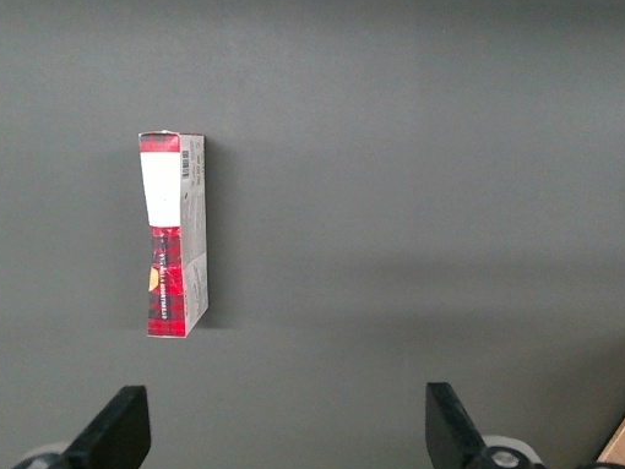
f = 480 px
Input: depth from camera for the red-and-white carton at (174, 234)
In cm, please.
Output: 45.5cm.
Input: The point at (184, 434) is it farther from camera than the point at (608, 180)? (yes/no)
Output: Yes.
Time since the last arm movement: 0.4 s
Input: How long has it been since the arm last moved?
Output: 0.4 seconds
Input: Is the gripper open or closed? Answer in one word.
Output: Open
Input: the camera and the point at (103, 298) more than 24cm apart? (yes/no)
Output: Yes.
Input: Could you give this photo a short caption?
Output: Plaid-patterned carton on a grey surface
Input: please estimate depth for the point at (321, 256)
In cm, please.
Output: 55.6cm.
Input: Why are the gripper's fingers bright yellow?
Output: They aren't yellow; they're black.
